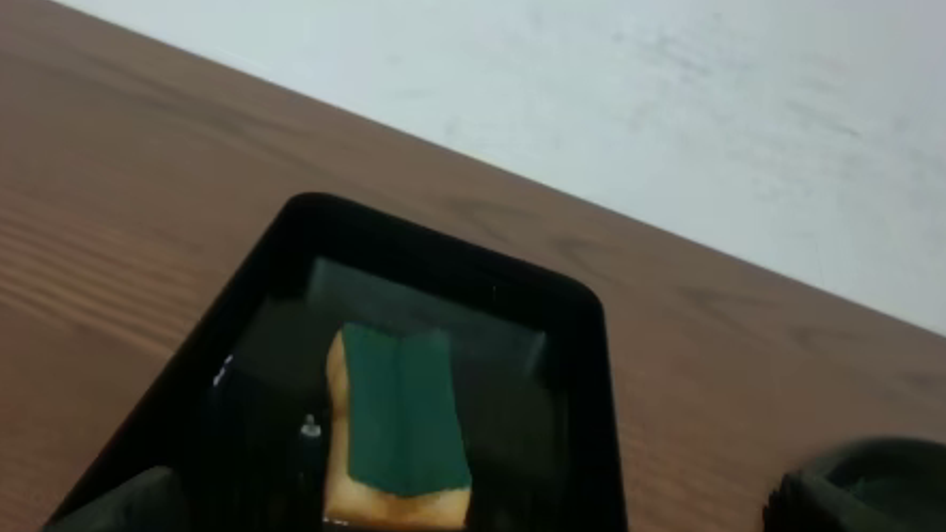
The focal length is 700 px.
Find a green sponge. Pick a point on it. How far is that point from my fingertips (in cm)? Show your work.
Where the fingertips would meet: pixel (471, 507), depth ≈ 9.5 cm
Green sponge: pixel (411, 462), depth ≈ 27.8 cm
Ahead = object depth − fingertip depth = 27.8 − 9.5 = 18.3 cm
Right of the fingertips ≈ -2.6 cm
Down from the fingertips ≈ 4.6 cm
Straight-line distance = √(ahead² + right² + down²) = √(18.3² + (-2.6)² + 4.6²) = 19.0 cm
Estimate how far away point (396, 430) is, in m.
0.289
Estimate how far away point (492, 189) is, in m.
0.585
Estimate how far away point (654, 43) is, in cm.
56.2
